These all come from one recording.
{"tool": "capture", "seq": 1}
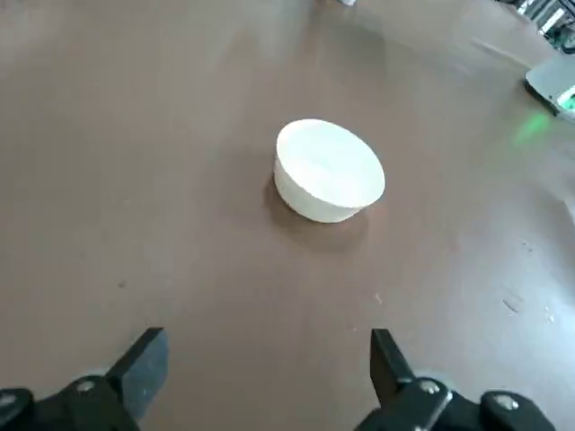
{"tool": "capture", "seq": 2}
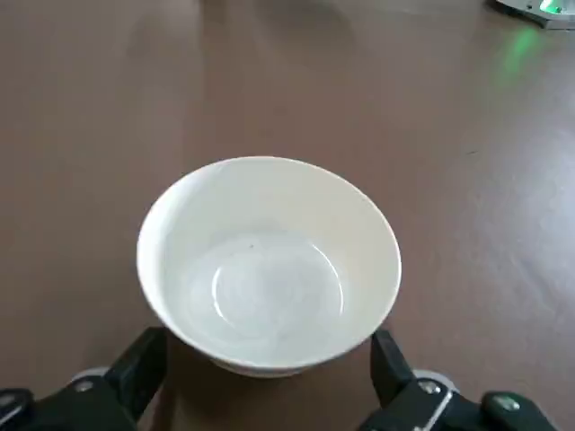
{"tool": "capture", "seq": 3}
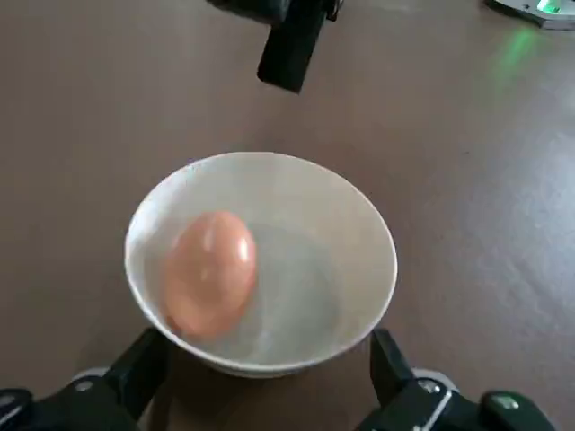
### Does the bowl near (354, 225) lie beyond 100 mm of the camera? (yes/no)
Yes

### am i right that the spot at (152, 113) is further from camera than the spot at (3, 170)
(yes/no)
Yes

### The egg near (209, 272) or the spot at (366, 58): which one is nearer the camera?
That's the egg near (209, 272).

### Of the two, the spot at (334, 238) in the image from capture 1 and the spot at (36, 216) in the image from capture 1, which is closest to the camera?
The spot at (36, 216) in the image from capture 1 is closer.

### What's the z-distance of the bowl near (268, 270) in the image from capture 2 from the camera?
200 mm from the camera.

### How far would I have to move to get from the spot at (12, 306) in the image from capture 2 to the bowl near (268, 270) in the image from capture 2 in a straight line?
Approximately 129 mm.

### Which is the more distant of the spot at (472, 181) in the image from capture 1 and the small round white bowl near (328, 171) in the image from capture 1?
Looks like the spot at (472, 181) in the image from capture 1.

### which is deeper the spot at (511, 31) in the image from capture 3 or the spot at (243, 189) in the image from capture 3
The spot at (511, 31) in the image from capture 3 is further.

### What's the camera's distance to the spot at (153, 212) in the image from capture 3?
About 161 mm from the camera.

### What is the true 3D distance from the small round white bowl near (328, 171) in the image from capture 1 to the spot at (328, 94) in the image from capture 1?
I'd say 165 mm.

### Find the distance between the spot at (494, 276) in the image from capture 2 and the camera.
About 224 mm.

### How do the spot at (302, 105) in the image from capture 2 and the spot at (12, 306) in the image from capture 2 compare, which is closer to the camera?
That's the spot at (12, 306) in the image from capture 2.

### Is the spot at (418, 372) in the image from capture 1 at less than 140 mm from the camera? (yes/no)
No

